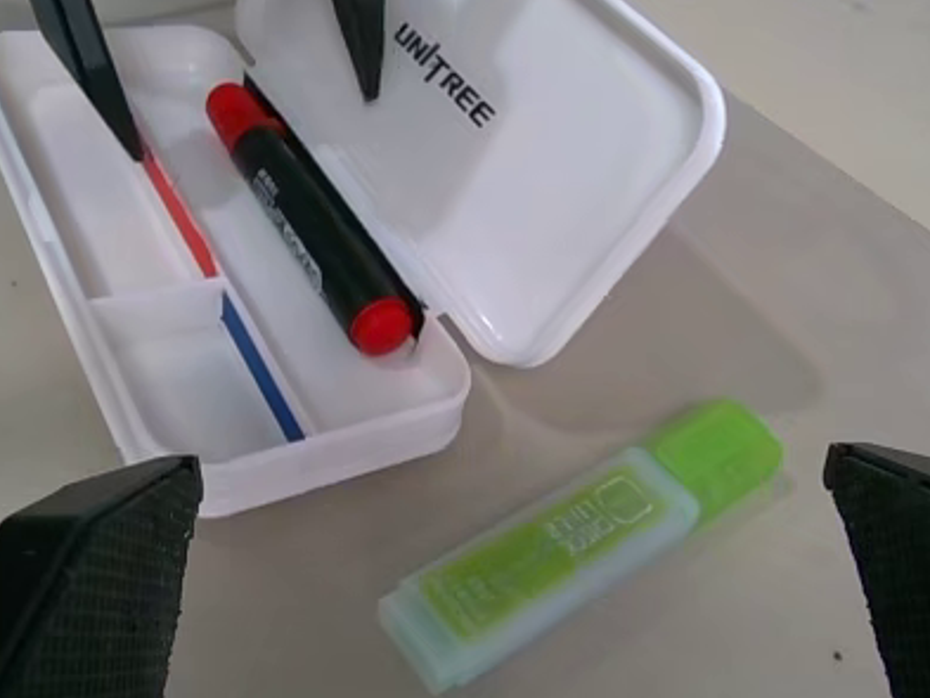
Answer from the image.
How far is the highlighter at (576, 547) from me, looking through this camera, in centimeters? 21.0 cm.
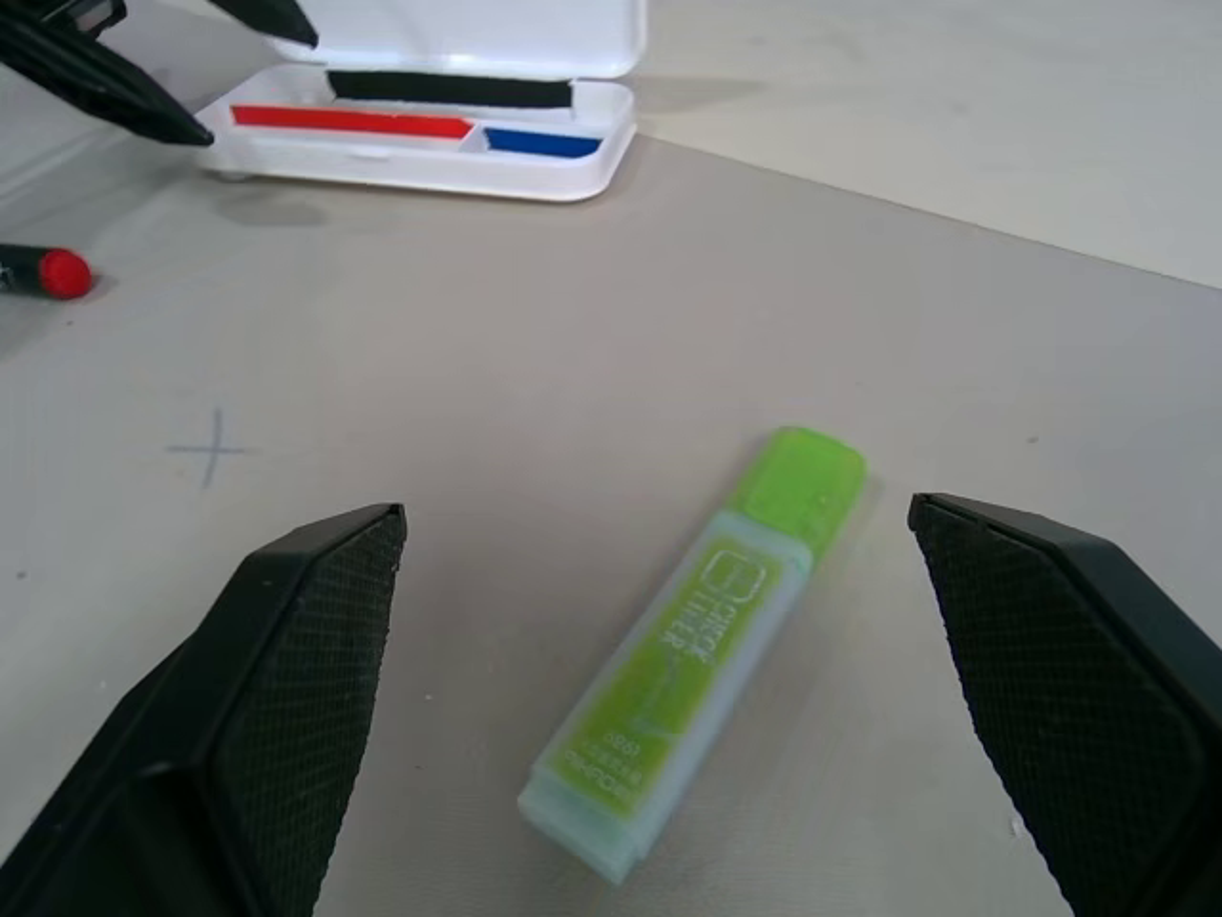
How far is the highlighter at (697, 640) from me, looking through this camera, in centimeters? 15.4 cm.
